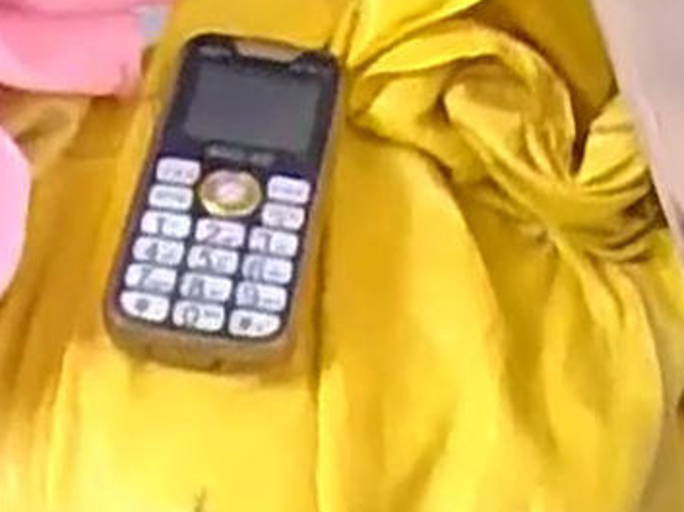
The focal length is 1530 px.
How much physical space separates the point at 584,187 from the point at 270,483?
15.2 cm

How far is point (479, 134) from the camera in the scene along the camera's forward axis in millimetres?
529

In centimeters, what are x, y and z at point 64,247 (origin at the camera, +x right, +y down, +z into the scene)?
(-8.8, -0.3, 49.0)

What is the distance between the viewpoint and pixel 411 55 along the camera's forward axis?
1.752ft

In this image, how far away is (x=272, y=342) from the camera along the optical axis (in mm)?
458

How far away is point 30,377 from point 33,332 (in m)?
0.014

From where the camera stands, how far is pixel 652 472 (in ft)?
1.564

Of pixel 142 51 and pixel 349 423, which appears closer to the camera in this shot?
pixel 349 423

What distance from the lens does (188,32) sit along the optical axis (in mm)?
553

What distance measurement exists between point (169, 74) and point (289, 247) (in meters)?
0.090

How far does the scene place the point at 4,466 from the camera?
459 millimetres

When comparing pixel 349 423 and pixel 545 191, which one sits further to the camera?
pixel 545 191

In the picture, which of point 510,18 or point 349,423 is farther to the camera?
point 510,18

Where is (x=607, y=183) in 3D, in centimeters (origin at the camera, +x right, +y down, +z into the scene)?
(9.0, -2.5, 51.4)

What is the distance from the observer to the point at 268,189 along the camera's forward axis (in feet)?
1.597

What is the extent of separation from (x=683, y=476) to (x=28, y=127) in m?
0.244

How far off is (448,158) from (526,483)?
127 mm

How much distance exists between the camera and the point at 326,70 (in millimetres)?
526

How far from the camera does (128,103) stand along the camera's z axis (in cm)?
52.4

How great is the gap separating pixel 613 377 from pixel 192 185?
0.150 metres

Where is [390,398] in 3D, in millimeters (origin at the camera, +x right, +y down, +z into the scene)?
(15, 45, 477)
